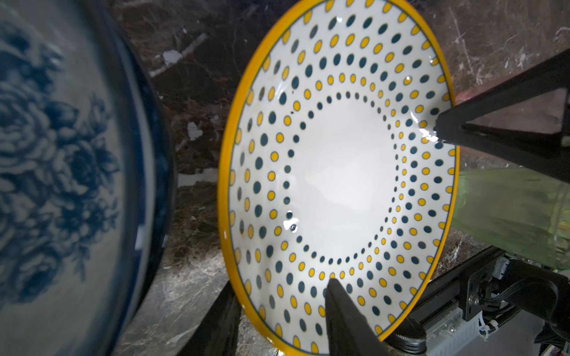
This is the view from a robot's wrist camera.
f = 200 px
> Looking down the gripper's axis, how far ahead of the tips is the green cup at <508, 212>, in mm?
85
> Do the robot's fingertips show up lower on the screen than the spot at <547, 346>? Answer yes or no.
no
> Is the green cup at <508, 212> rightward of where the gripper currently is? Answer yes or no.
yes
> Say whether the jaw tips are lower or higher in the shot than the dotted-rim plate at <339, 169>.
lower
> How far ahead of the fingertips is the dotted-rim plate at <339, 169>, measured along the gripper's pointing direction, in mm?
78
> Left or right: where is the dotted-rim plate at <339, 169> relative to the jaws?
right
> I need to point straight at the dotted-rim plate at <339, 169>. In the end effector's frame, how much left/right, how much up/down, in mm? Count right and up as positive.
(45, 25)
